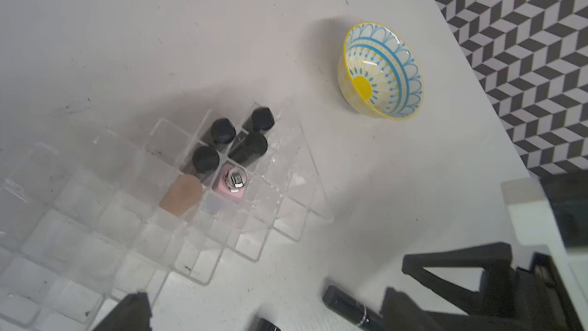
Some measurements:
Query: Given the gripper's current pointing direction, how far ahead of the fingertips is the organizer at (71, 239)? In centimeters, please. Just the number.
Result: 12.4
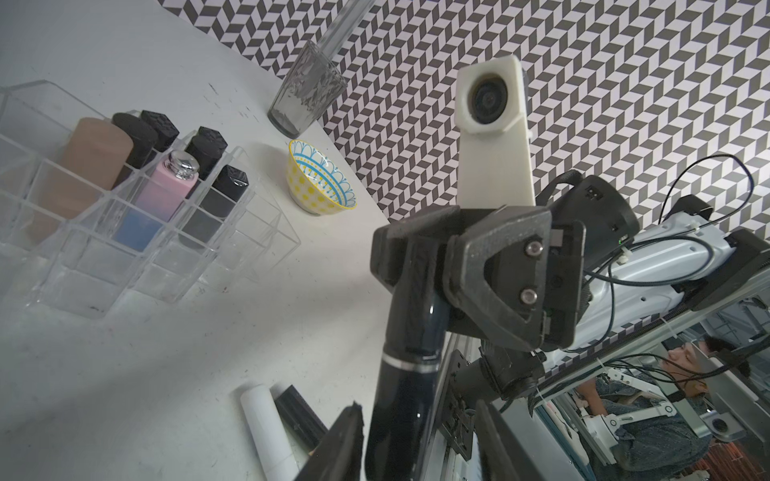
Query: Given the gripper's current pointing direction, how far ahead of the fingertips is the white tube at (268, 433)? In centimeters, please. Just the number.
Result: 5.4
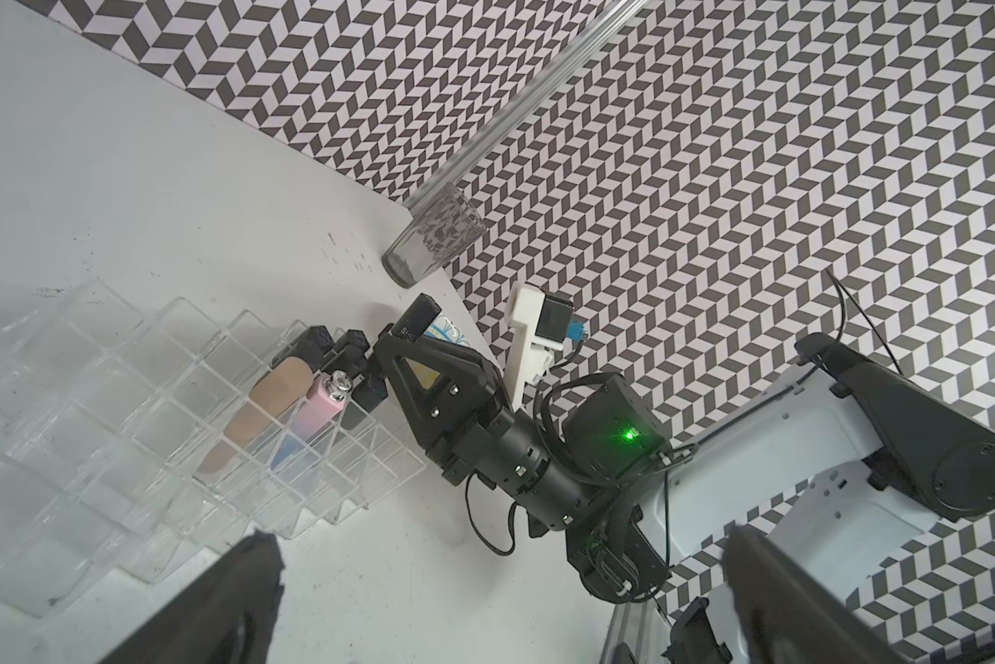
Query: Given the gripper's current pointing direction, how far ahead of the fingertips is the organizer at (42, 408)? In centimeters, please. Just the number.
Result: 11.6
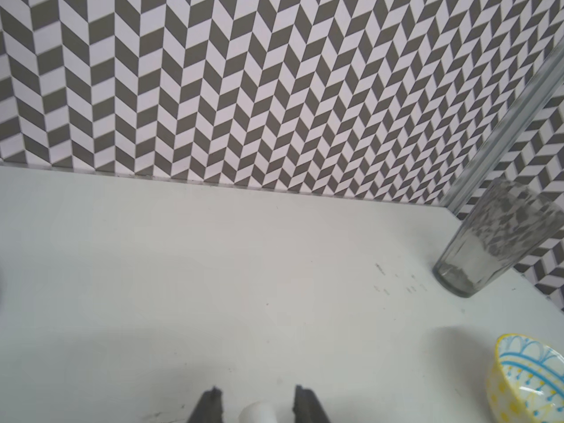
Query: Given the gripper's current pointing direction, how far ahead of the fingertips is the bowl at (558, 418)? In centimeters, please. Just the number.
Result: 11.2
